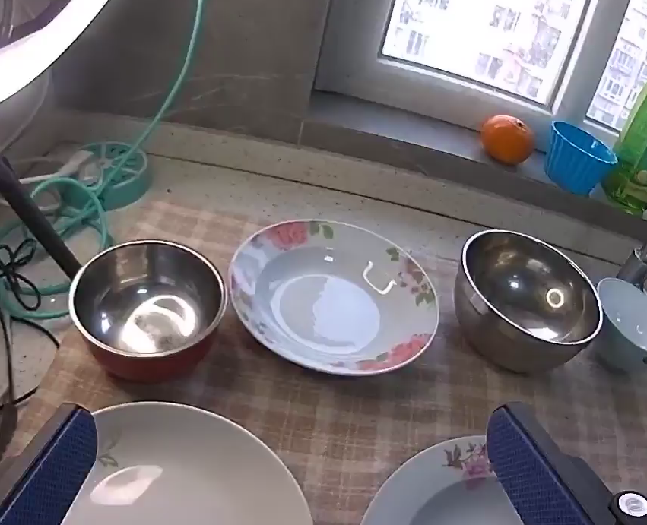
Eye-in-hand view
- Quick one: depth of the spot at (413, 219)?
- about 609 mm
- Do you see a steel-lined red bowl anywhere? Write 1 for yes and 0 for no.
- 1
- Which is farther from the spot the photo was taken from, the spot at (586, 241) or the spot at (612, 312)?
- the spot at (586, 241)
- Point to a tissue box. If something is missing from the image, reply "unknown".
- unknown
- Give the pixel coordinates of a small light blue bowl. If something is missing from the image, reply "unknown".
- (633, 324)
